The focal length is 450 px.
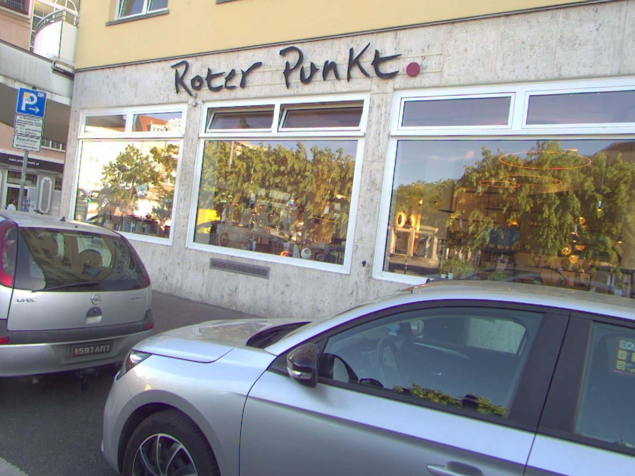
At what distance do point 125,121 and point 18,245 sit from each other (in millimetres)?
8547

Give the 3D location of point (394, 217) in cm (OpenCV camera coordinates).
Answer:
(116, -30, 687)

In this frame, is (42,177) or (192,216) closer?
(192,216)

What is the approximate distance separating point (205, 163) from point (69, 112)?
15.7ft

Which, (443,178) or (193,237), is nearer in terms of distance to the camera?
(193,237)

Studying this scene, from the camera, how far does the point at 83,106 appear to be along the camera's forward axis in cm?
973

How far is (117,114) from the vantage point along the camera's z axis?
9.26 m

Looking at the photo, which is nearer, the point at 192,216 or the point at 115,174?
the point at 192,216

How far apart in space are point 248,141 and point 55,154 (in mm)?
22265

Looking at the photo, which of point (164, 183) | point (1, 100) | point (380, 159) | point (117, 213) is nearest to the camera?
point (380, 159)

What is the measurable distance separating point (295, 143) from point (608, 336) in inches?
249

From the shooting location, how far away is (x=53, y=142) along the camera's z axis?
15.7 metres

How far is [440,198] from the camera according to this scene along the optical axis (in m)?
11.5

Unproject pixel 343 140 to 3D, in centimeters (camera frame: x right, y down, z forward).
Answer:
(38, -141, 681)

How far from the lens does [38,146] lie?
24.0ft

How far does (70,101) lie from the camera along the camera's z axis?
393 inches

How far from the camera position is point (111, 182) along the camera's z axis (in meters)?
10.7

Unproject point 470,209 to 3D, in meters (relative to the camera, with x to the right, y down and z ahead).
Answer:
(6.35, -1.12, 19.16)

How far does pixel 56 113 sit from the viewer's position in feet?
35.5

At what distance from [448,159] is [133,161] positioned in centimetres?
791

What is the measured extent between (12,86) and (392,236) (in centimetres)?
824

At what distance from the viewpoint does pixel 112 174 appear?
10.7 meters

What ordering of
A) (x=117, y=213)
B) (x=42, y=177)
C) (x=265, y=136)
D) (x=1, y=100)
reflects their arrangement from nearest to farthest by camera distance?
(x=265, y=136) → (x=117, y=213) → (x=1, y=100) → (x=42, y=177)
